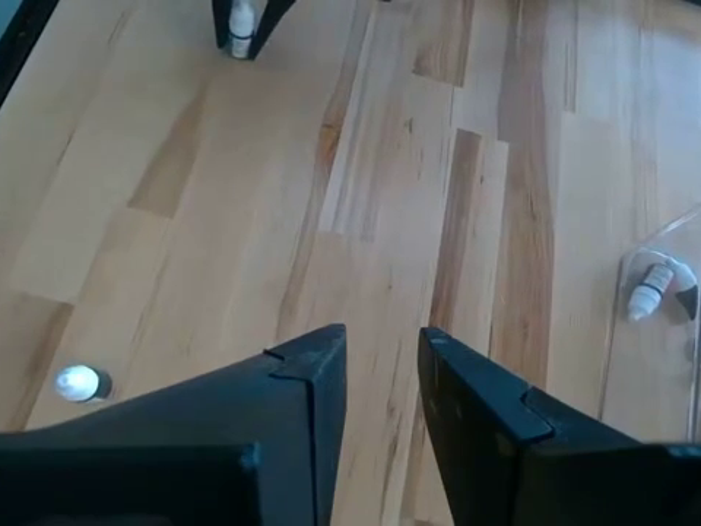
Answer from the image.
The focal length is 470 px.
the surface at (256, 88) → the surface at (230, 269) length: 14.4 cm
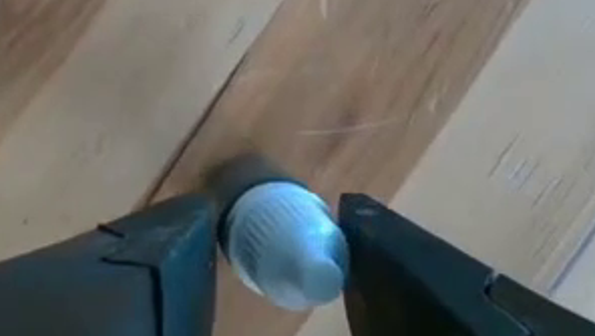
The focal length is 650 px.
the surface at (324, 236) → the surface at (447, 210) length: 5.6 cm
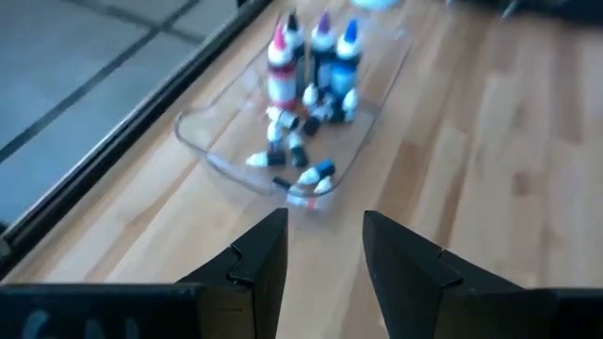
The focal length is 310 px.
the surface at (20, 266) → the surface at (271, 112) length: 33.1 cm
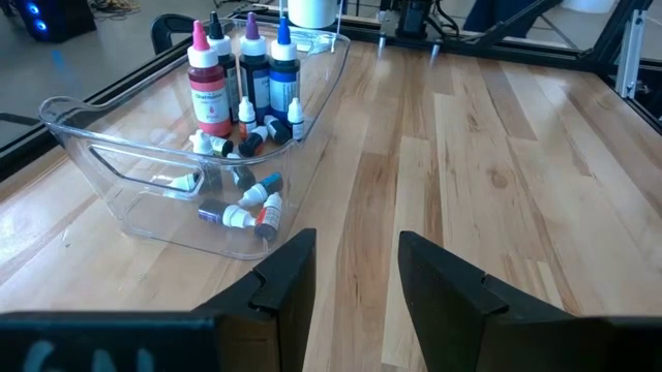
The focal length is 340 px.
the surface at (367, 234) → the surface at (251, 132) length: 17.4 cm
